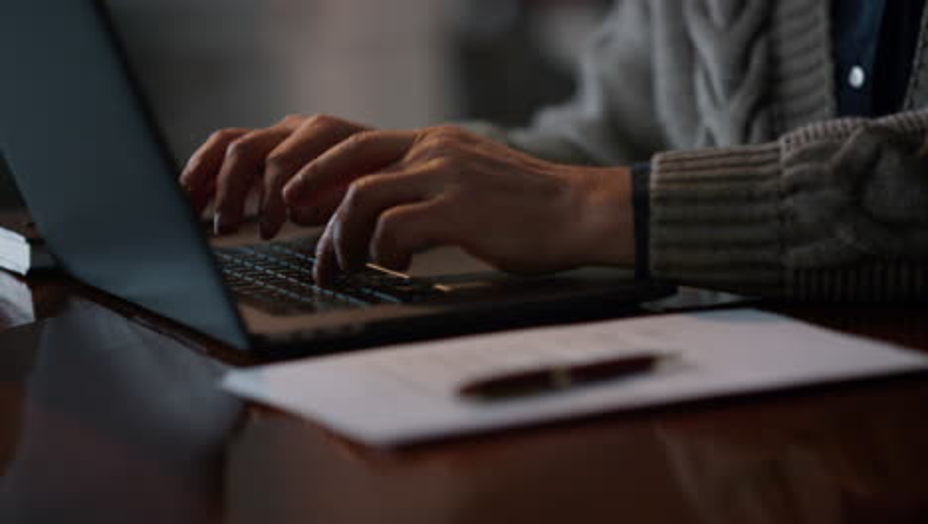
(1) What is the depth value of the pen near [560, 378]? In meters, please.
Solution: 0.744
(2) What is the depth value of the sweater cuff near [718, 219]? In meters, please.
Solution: 0.956
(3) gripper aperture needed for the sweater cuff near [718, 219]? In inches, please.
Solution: 3.3
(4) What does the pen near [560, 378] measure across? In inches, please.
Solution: 0.4
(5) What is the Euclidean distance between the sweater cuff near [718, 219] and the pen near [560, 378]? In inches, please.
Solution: 9.8
